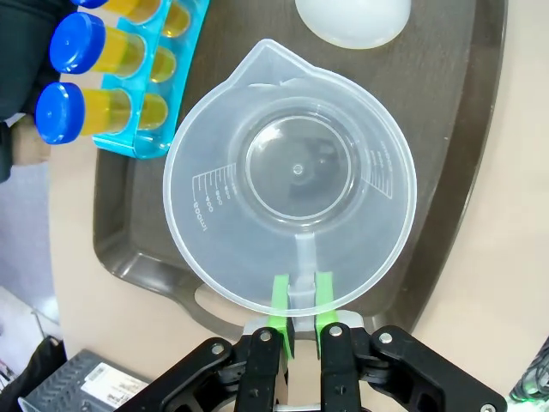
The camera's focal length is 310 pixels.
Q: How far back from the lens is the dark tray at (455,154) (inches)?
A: 8.1 in
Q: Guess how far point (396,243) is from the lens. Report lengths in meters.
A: 0.106 m
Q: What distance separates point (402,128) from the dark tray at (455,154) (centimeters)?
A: 4.6 cm
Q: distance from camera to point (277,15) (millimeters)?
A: 204 mm
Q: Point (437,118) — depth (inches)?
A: 8.2 in
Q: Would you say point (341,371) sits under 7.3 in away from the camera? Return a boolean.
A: true
